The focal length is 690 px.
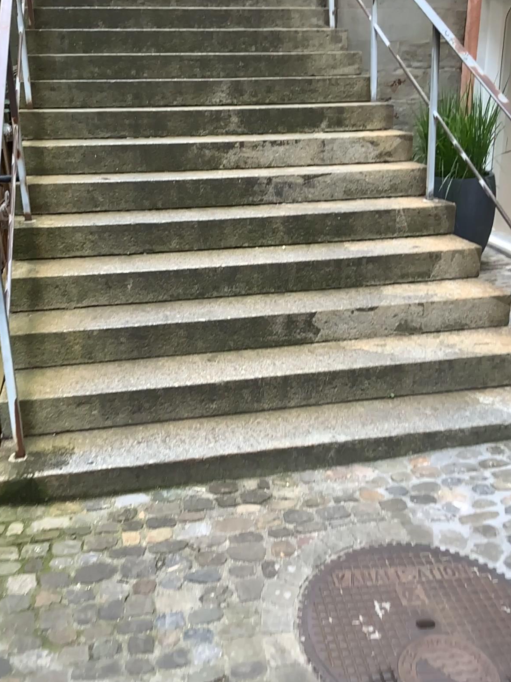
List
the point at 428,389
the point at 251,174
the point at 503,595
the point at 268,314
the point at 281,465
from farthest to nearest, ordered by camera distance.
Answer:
the point at 251,174 > the point at 268,314 > the point at 428,389 > the point at 281,465 > the point at 503,595

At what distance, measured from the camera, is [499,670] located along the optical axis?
1.88 metres

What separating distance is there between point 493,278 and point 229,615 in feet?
7.56

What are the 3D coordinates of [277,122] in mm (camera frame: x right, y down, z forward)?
(146, -1422, 4509)

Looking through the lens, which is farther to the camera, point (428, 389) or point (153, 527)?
point (428, 389)

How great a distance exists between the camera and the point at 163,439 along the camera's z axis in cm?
278

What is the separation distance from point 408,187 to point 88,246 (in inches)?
75.4

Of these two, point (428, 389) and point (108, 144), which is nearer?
point (428, 389)

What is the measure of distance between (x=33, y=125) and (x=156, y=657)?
323 centimetres

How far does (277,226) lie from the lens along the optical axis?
3.75 metres

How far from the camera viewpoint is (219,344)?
3200 millimetres

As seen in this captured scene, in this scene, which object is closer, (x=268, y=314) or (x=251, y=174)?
(x=268, y=314)

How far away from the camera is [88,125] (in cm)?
418

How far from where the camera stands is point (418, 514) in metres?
2.51

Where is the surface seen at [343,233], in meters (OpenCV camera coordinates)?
(0.47, -0.58, 3.77)

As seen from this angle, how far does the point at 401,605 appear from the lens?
6.87ft

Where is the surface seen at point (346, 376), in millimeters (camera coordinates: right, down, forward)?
(409, 161, 3136)

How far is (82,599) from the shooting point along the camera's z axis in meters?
2.10

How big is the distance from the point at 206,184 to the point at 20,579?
2.43 metres

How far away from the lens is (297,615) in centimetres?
205

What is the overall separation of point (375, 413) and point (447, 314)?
27.4 inches

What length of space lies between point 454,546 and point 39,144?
10.2 feet

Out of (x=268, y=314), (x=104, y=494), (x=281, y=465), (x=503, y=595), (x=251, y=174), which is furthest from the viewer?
(x=251, y=174)
